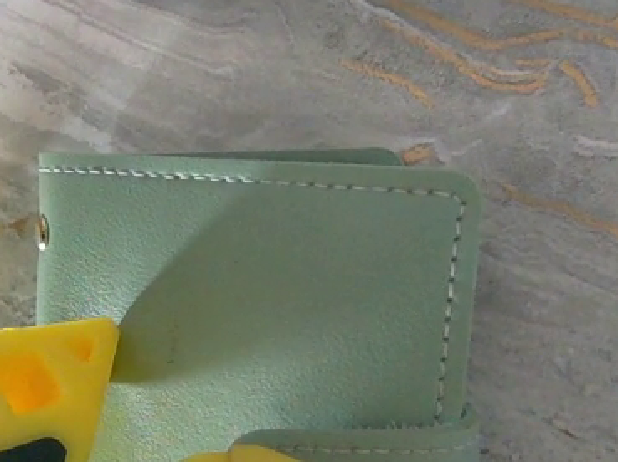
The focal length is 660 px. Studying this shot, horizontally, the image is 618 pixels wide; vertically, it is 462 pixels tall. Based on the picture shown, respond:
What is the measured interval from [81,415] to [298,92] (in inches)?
2.68

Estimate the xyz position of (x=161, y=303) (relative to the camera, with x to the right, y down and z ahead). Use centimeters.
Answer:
(-2.5, 1.3, 11.1)

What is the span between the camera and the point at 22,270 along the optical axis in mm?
139

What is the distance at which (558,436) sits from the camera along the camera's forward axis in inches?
4.42

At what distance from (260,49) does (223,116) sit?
1.4 cm

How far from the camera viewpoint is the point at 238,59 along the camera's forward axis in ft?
0.41

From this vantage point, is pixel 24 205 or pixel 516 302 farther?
pixel 24 205

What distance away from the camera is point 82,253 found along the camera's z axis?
11.6 centimetres

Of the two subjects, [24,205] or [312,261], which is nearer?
[312,261]

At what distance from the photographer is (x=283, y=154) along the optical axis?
121mm

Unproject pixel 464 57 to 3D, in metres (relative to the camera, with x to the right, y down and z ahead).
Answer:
(0.026, -0.029, 0.114)

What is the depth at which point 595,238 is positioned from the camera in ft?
0.36

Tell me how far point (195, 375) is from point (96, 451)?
0.086ft

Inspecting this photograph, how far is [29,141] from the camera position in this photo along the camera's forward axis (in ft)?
0.45

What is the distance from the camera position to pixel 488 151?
0.373 feet

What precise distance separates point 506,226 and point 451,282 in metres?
0.02

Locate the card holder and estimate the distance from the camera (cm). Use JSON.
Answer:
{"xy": [270, 283], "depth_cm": 10.4}
